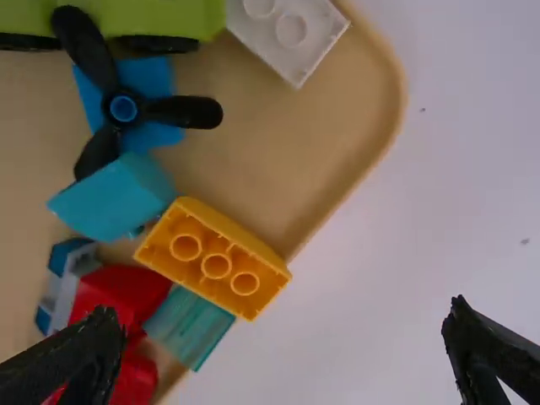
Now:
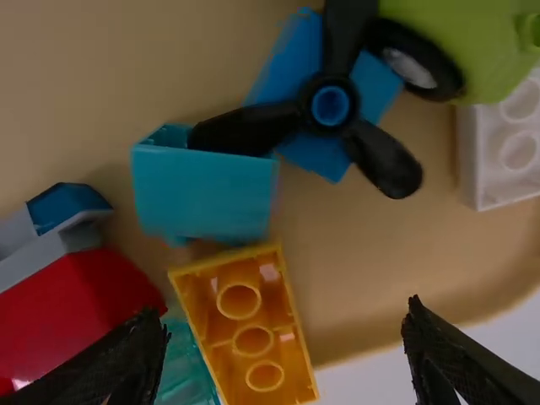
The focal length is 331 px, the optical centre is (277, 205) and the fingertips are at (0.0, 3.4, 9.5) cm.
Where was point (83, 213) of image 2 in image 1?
[71, 253]
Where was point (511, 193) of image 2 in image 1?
[314, 59]
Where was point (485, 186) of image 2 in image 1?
[290, 69]
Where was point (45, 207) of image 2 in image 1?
[56, 262]
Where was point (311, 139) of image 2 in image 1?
[135, 132]
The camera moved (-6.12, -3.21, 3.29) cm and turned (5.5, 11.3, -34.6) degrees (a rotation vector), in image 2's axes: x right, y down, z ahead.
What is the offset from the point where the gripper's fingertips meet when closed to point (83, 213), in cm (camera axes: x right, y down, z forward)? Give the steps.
Same point in image 1: (71, 253)
Lens distortion: small
Without the rotation = (71, 253) rotated by (-5.5, -11.3, 34.6) degrees = (-29, 126)
Parallax in x = -29 - 83 = -112 px
Pixels from centre = -29 - 277 = -306 px
Depth = (focal length · move right - pixels from centre · move ahead) / parallax = (331 · (-6.12) - (-306) · 3.29) / (-112) = (-2025.72 - (-1006.74)) / (-112) = -1018.98 / (-112) = 9.1 cm
Right of the camera = (x - centre x) · depth / focal length = (83 - 277) · 9.1 / 331 = -5.3 cm
Down from the camera = (y - centre y) · depth / focal length = (213 - 205) · 9.1 / 331 = 0.2 cm
From the fingertips = (right, down, depth) - fingertips = (-5.3, 0.2, 9.1) - (0.0, 3.4, 9.5) = (-5.3, -3.2, -0.4) cm
If I closed now, would that point be between the fingertips? no
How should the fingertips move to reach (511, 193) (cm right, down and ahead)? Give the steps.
Same point in image 1: (314, 59)
Lens distortion: small
Without the rotation = (314, 59) rotated by (-5.5, -11.3, 34.6) degrees = (315, 122)
Parallax in x = 315 - 511 = -196 px
Pixels from centre = 315 - 277 = 38 px
Depth = (focal length · move right - pixels from centre · move ahead) / parallax = (331 · (-6.12) - 38 · 3.29) / (-196) = (-2025.72 - 125.02) / (-196) = -2150.74 / (-196) = 11.0 cm
Right of the camera = (x - centre x) · depth / focal length = (511 - 277) · 11.0 / 331 = 7.8 cm
Down from the camera = (y - centre y) · depth / focal length = (193 - 205) · 11.0 / 331 = -0.4 cm
From the fingertips = (right, down, depth) - fingertips = (7.8, -0.4, 11.0) - (0.0, 3.4, 9.5) = (7.8, -3.8, 1.5) cm
If I closed now, would that point be between the fingertips? no
